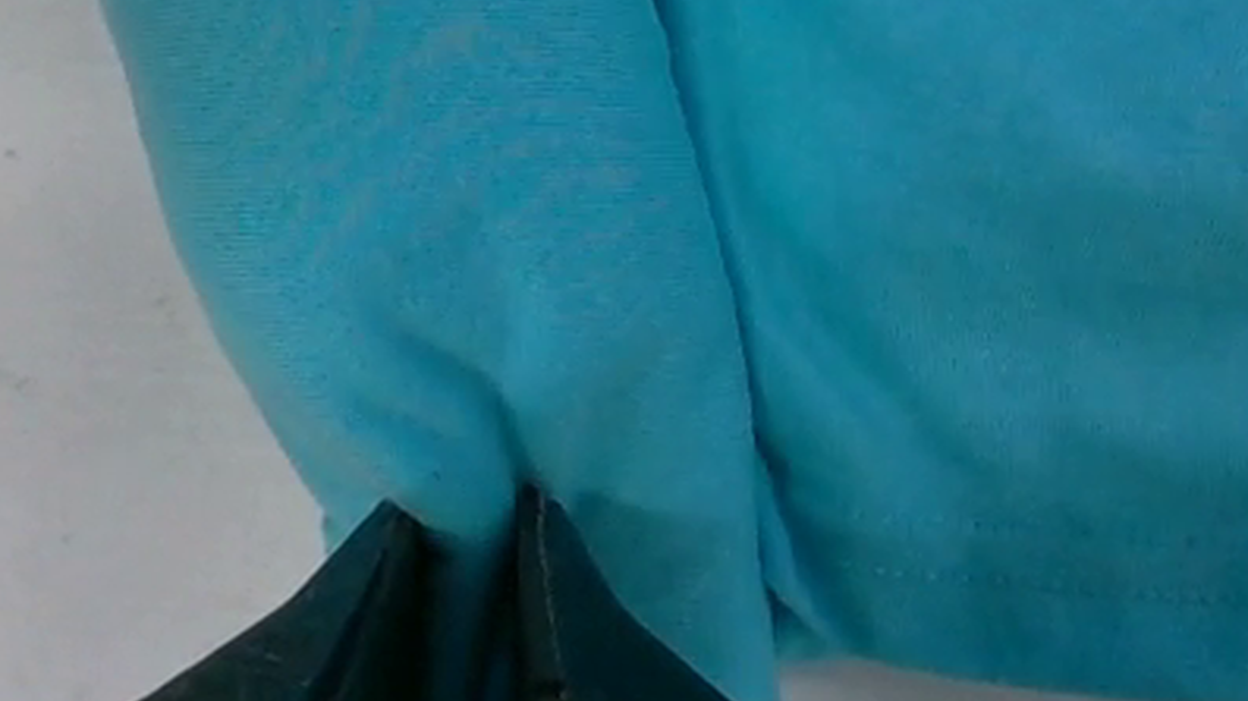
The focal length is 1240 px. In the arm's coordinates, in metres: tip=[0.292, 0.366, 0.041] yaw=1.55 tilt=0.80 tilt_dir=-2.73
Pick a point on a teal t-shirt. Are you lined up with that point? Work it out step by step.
Teal t-shirt: at (932, 70)
Where the gripper would land if lowered vertically: (543, 486)
Offset right in the image ~ 0.048 m
Offset up in the image ~ 0.055 m
Image right, in the arm's axes = (cos(yaw), sin(yaw)) = (cos(1.55), sin(1.55)) = (0.021, 1.000)
Image up, in the arm's axes = (-sin(yaw), cos(yaw)) = (-1.000, 0.021)
Move = offset right * image right + offset up * image up = 0.048 * (0.021, 1.000) + 0.055 * (-1.000, 0.021) = (-0.054, 0.049) m
Goal = tip + move = (0.292, 0.366) + (-0.054, 0.049) = (0.238, 0.415) m
Distance to move = sqrt((-0.054)**2 + 0.049**2) = 0.073 m
Lined up (within 0.02 m)? 0.073 >= 0.02, so no
